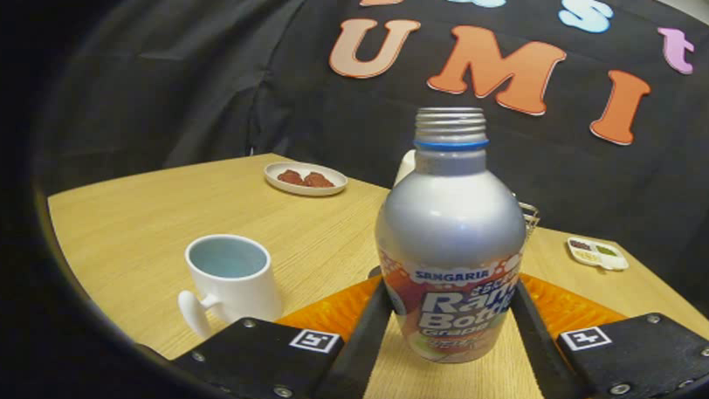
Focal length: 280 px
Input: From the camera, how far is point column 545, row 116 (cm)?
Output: About 63.1 cm from the camera.
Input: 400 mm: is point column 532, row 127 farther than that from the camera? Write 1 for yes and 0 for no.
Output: 1
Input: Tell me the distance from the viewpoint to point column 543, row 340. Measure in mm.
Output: Roughly 71 mm from the viewpoint.
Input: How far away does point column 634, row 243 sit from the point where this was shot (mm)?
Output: Somewhere near 561 mm.
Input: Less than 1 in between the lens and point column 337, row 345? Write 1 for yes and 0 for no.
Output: 0
